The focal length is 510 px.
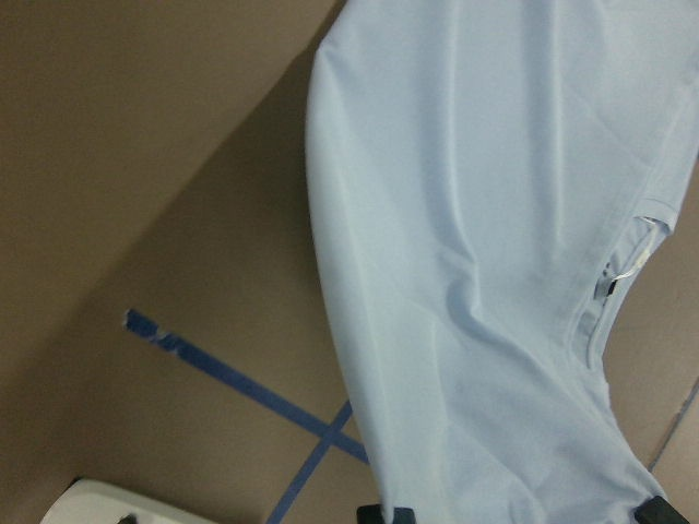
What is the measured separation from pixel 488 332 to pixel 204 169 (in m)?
0.220

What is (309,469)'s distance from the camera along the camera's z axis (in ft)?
1.123

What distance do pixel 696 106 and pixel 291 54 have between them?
1.314 feet

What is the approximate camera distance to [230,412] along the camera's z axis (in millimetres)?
310

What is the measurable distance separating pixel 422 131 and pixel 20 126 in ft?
0.717

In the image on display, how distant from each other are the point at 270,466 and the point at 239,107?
22.4cm

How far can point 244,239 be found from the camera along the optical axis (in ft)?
0.971

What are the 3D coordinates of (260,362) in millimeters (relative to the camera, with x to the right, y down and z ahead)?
(-55, 61, 314)

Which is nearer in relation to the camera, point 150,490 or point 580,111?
point 150,490

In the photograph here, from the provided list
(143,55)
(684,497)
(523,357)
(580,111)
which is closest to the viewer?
(143,55)

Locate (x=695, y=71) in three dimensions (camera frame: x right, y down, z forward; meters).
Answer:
(0.317, -0.178, 0.464)

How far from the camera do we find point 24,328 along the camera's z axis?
25.0cm

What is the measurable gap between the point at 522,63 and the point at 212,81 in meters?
0.220

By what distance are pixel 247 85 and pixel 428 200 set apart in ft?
0.434

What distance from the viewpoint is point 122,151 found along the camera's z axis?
0.259 metres

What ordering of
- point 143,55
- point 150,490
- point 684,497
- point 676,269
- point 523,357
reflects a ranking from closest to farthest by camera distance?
point 143,55, point 150,490, point 523,357, point 676,269, point 684,497

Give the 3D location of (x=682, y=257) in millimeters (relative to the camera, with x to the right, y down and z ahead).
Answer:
(339, -8, 518)

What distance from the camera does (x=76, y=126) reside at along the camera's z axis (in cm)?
24.7

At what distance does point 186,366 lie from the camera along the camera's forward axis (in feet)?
0.958

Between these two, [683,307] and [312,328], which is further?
[683,307]

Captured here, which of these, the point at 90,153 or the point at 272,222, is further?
the point at 272,222

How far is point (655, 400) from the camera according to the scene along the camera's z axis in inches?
21.30

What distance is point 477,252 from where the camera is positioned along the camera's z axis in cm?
36.1
